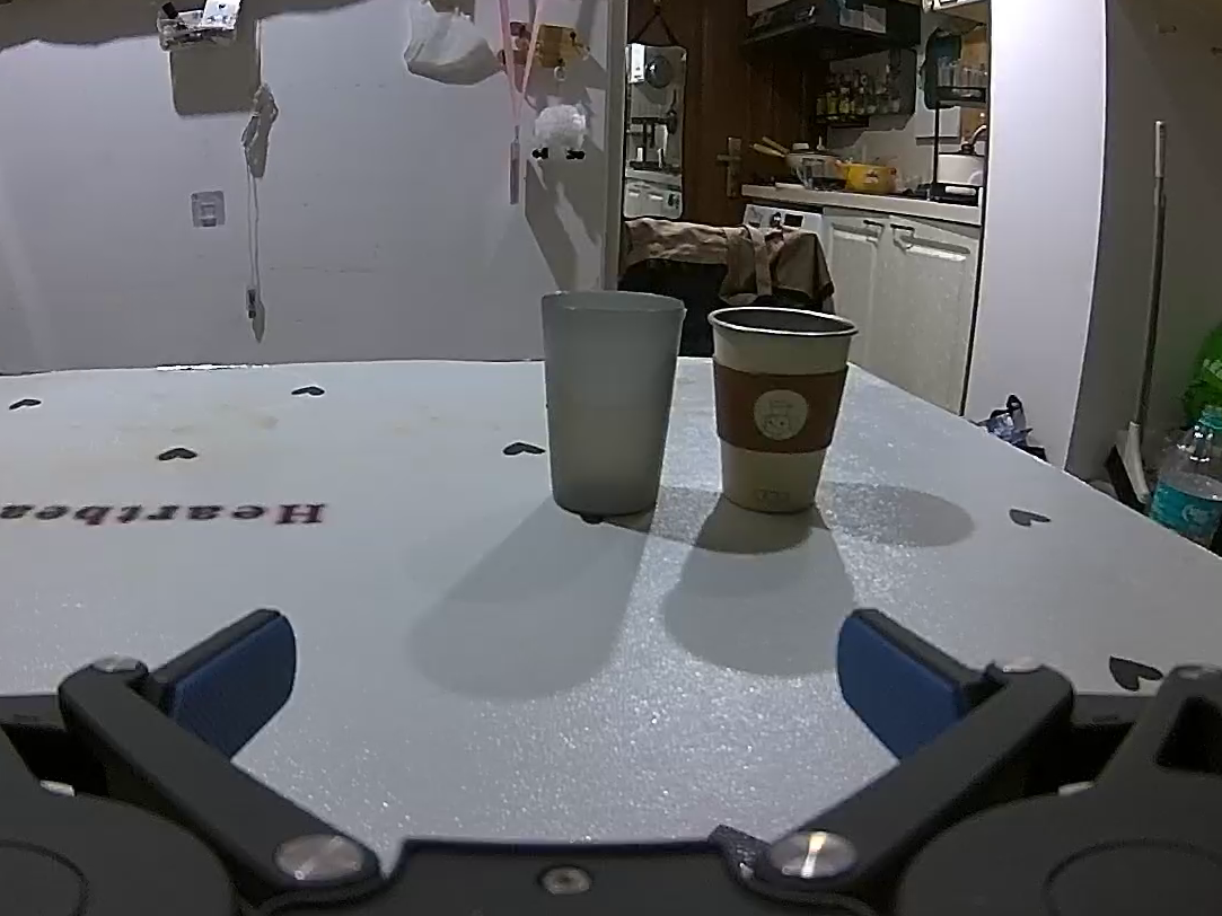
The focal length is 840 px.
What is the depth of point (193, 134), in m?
1.23
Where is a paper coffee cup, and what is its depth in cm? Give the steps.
Pixel: (777, 361)
Endpoints: (715, 409), (838, 409)
Span in the image = 838 - 715 = 123 px
Real span ≈ 6.8 cm
Depth = focal length × real span / span in the image = 840 × 6.8 / 123 = 46.4 cm
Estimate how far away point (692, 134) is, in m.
3.52
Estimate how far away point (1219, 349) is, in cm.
153.6
